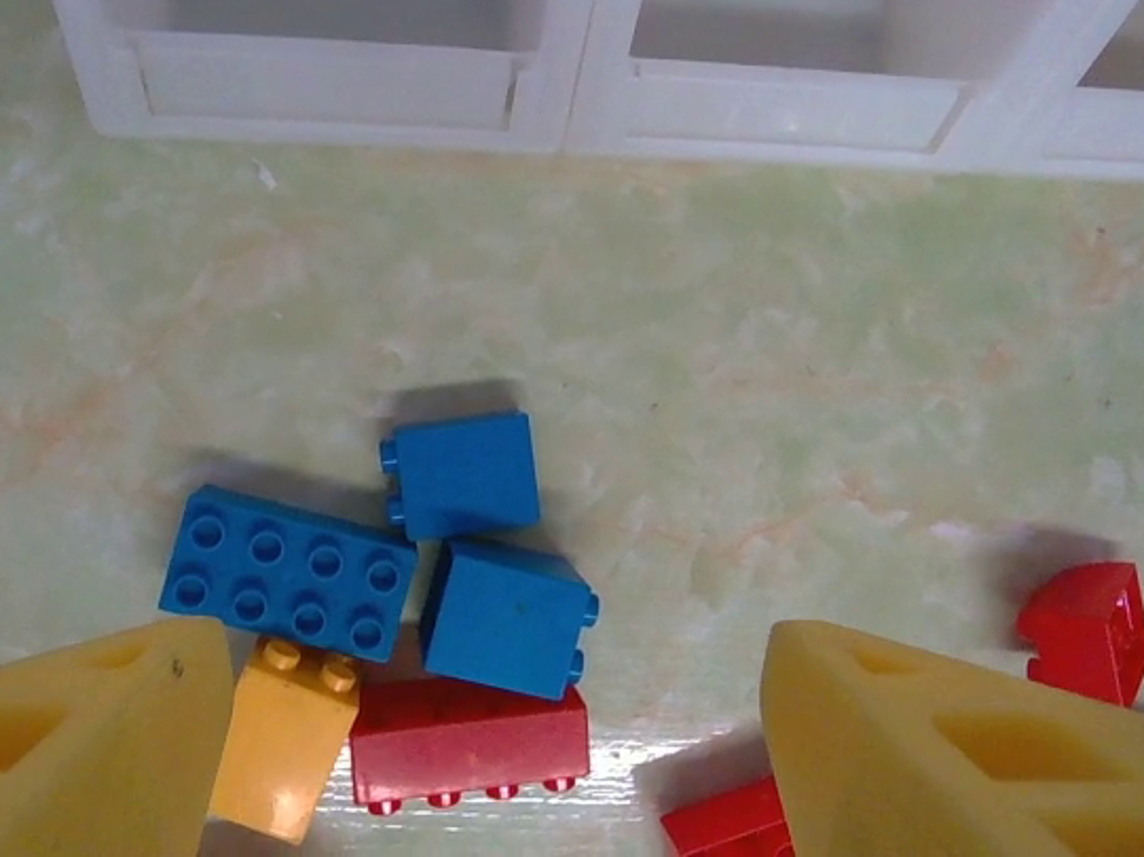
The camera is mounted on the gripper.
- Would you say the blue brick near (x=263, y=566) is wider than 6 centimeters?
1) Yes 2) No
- 2) No
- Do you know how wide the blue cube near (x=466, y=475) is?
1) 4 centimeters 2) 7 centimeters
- 1) 4 centimeters
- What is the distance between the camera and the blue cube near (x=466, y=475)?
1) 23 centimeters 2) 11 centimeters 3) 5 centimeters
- 1) 23 centimeters
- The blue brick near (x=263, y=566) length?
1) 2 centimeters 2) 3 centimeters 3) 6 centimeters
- 3) 6 centimeters
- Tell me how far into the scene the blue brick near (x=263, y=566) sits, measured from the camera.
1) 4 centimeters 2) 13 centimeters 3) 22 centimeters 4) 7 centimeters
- 3) 22 centimeters
